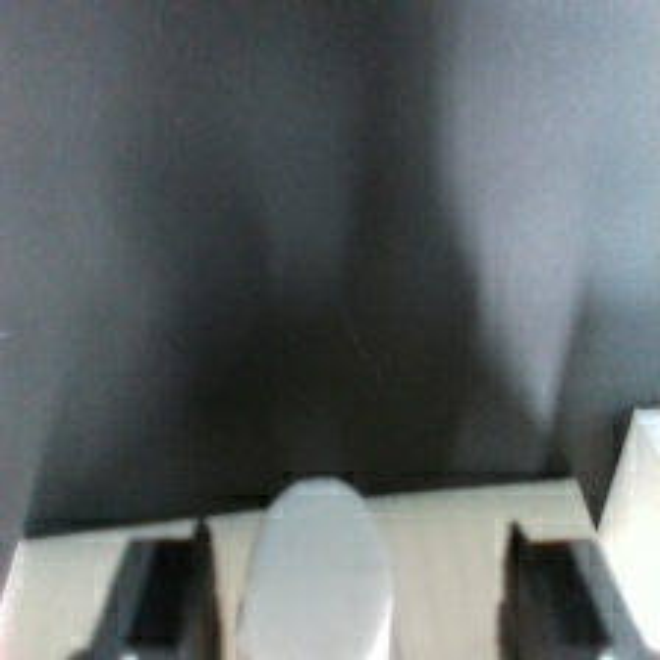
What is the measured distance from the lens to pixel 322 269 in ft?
0.267

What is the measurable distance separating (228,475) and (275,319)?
24mm

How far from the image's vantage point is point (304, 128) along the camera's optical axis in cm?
7.3

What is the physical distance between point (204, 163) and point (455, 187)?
0.041 metres

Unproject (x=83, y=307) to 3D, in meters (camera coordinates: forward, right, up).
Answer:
(0.080, -0.043, 0.002)

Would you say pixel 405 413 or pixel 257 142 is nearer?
pixel 257 142

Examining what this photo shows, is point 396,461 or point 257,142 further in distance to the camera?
point 396,461

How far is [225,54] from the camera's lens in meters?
0.068

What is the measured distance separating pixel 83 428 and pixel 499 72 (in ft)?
0.267

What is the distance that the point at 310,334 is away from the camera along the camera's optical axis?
8.6 cm

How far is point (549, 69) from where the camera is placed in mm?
73

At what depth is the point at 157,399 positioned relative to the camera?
8.8 cm

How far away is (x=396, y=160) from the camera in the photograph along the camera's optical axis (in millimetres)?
76

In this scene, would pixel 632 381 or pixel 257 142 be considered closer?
pixel 257 142

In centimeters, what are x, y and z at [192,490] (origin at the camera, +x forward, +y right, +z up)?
(9.6, -2.9, -1.9)

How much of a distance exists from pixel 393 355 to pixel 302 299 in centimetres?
1.9

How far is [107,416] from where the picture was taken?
0.289ft

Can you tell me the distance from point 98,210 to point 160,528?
0.138ft

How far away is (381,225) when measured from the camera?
8.0cm

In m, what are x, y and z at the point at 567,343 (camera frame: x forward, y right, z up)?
(0.092, 0.046, -0.002)
